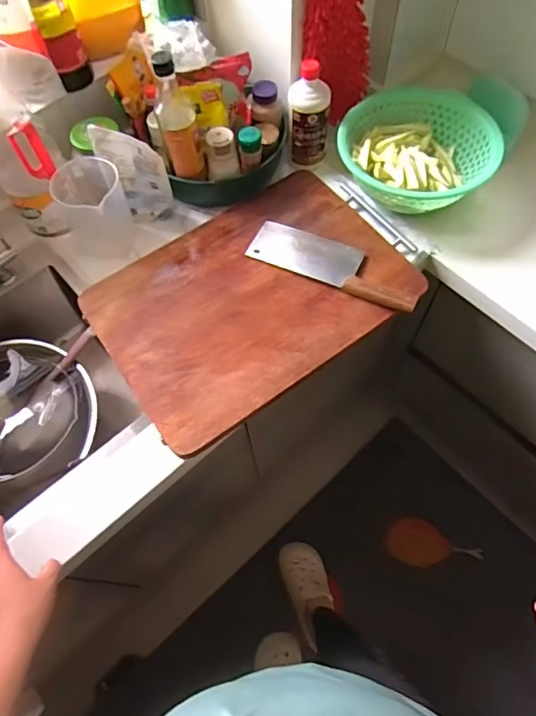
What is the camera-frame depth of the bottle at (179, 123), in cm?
77.4
